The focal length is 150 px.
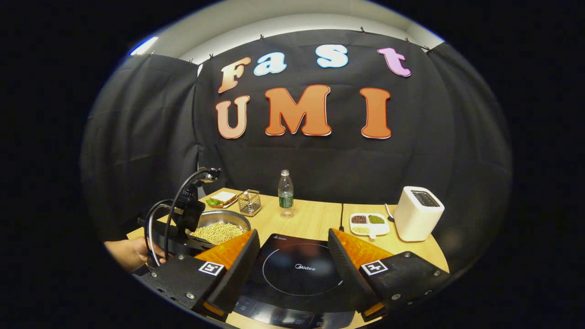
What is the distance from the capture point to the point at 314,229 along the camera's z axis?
524 millimetres

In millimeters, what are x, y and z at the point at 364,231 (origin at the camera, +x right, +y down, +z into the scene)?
(259, 210, 450)

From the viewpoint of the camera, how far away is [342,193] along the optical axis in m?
0.780

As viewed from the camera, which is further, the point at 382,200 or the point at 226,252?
the point at 382,200

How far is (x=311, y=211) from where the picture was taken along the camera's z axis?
0.650 meters

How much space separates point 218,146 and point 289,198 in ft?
2.356

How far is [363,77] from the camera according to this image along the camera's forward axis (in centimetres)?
52.0

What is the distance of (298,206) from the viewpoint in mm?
701

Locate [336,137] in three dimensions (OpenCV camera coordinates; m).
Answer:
(0.226, -0.229, 0.690)

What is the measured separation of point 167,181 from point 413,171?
1682 mm

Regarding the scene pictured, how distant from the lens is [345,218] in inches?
22.63

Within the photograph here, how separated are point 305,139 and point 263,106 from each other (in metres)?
0.321

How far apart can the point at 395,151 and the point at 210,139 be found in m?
1.171

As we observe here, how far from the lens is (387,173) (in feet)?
2.169

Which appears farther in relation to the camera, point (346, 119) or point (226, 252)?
point (346, 119)

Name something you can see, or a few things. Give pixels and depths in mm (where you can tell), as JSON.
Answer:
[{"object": "cooktop", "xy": [297, 269]}, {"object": "pot", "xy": [228, 217], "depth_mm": 537}]

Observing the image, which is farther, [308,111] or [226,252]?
[308,111]

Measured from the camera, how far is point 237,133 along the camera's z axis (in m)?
0.867
